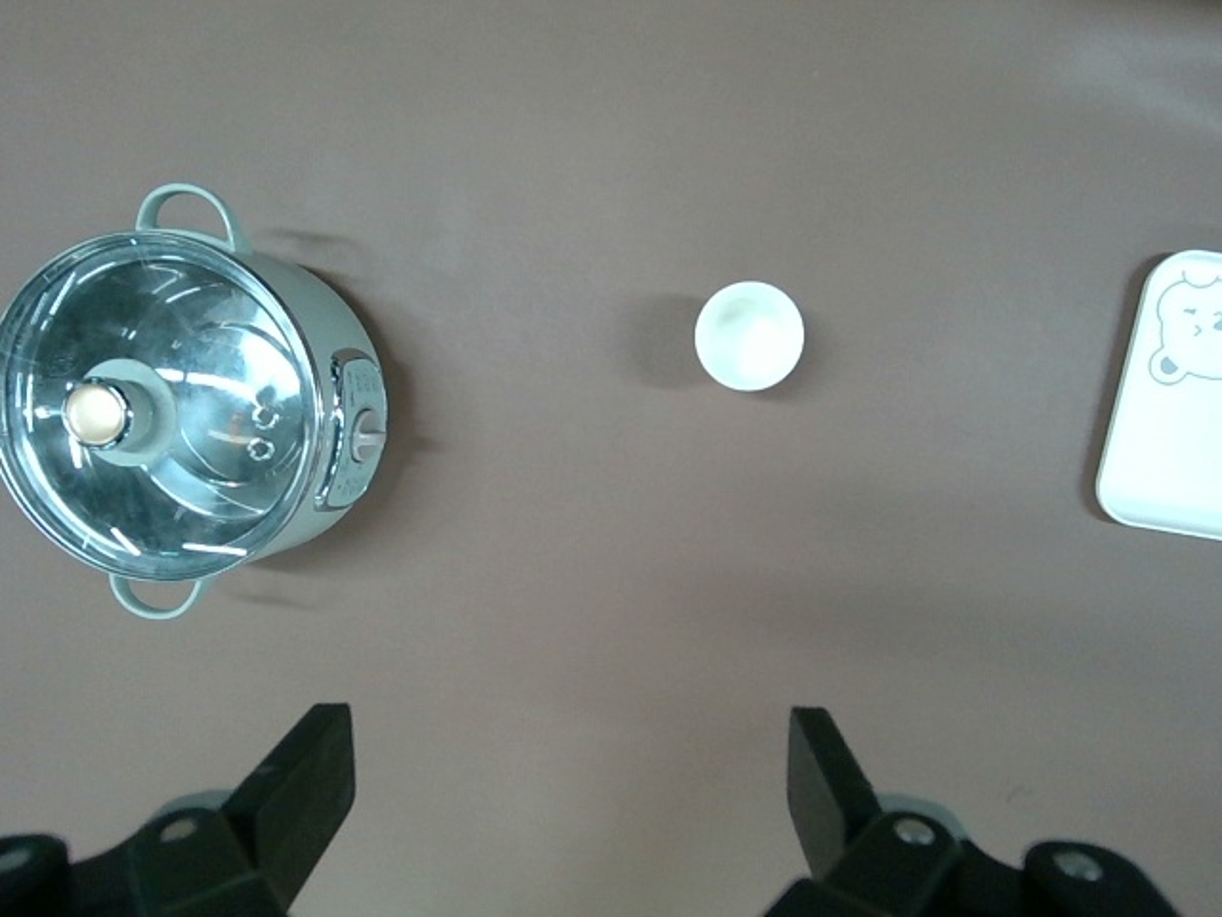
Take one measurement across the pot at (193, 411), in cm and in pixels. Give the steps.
Real size: about 26.7 cm
Edges: (23, 507), (336, 294)
Size in pixels = sqrt((336 - 23)^2 + (507 - 294)^2) = 379 px
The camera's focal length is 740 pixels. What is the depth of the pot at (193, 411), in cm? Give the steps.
Depth = focal length * real size / size in pixels = 740 * 26.7 / 379 = 52.1 cm
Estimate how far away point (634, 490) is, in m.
0.630
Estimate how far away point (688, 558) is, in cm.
63.4
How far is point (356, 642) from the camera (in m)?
0.661
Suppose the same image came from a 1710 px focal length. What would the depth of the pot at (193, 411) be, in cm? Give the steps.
Depth = focal length * real size / size in pixels = 1710 * 26.7 / 379 = 120.5 cm
